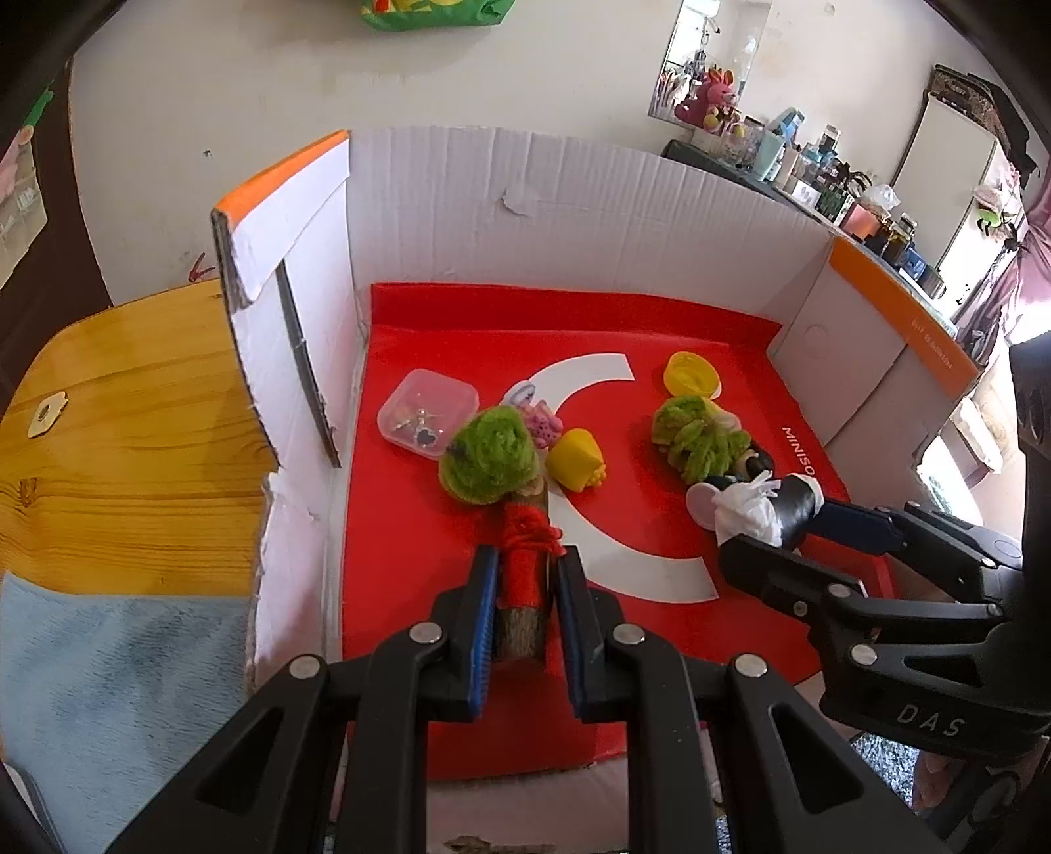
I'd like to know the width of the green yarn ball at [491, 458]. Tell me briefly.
Roughly 0.034 metres.

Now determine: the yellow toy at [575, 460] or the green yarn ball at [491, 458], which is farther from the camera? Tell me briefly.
It's the yellow toy.

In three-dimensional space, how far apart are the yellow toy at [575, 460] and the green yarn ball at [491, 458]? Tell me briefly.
I'd say 0.036 metres.

